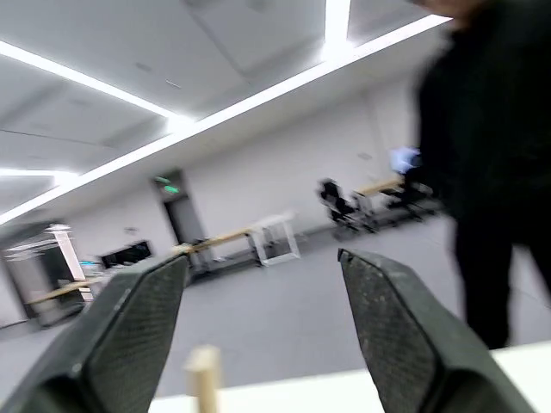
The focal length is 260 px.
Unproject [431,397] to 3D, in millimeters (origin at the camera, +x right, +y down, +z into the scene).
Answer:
(32, 35, 52)

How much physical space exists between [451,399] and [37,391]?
77 millimetres

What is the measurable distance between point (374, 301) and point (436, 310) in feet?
0.056

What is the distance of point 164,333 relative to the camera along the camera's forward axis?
7.8 centimetres

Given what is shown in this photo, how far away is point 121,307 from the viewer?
0.061 metres

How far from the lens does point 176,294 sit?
0.089 metres

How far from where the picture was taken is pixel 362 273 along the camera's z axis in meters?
0.081

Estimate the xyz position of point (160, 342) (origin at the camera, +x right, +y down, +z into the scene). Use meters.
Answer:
(-0.032, 0.034, 0.075)

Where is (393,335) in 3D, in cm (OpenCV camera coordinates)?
(2.9, 2.7, 6.3)

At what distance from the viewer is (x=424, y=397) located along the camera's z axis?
5.4cm

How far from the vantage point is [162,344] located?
0.076 meters

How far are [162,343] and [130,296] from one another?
22 mm

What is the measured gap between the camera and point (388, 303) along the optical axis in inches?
2.58

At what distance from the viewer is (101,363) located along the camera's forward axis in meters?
0.054

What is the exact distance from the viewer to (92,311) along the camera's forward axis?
0.201 feet
